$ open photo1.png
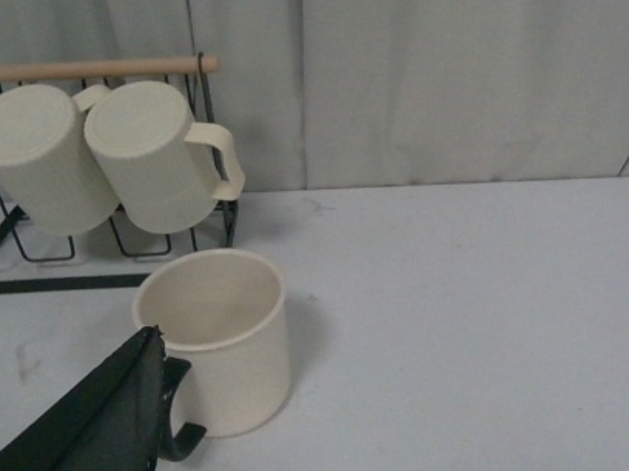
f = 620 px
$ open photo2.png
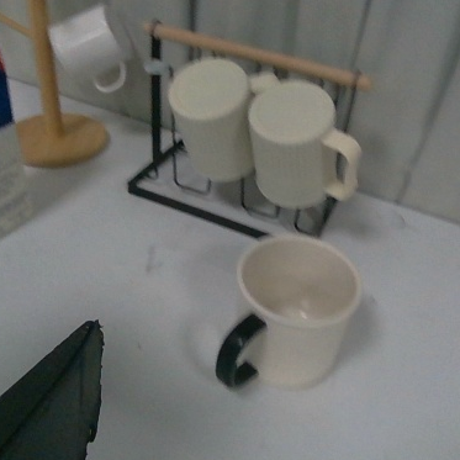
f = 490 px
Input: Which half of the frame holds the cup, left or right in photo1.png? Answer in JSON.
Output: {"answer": "left"}
